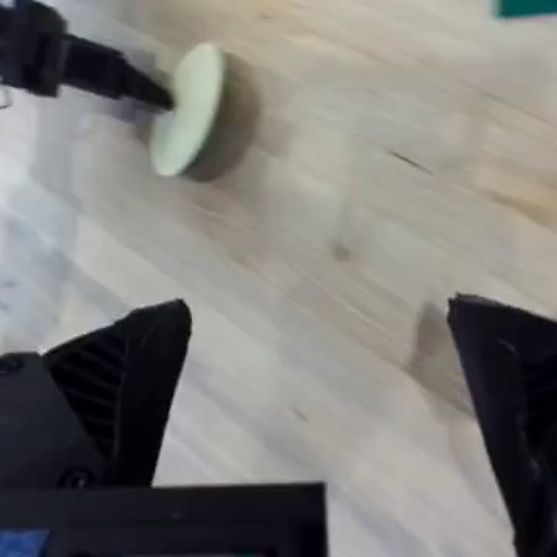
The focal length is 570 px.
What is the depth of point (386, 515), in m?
0.41
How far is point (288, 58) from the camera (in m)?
0.46
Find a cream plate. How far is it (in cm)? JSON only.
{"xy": [186, 105], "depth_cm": 48.9}
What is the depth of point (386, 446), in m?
0.41
